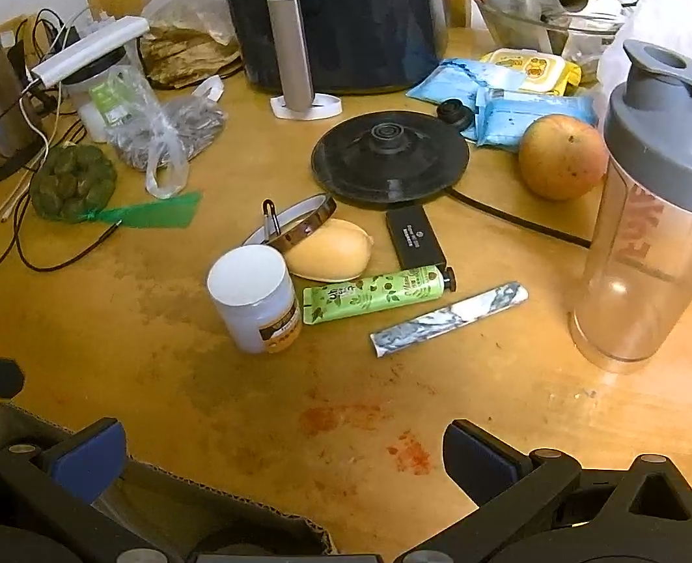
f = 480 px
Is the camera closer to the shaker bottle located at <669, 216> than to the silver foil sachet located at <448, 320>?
yes
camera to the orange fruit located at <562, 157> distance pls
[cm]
34cm
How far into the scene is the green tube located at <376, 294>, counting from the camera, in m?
0.31m
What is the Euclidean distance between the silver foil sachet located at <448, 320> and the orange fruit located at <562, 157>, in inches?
6in
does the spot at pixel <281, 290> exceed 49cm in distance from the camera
no
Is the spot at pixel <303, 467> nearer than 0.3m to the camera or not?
yes
